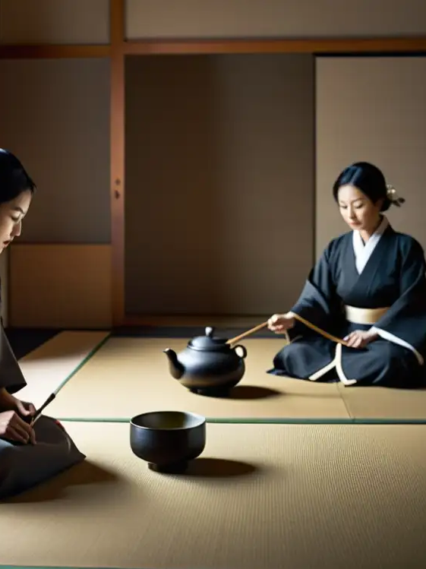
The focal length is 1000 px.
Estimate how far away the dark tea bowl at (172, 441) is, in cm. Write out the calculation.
Endpoints: (129, 440), (206, 440)
Actual size ≈ 24.2 cm
Size in the image = 206 - 129 = 77 px
Depth = focal length · actual size / size in the image = 1000 · 24.2 / 77 = 314.3 cm
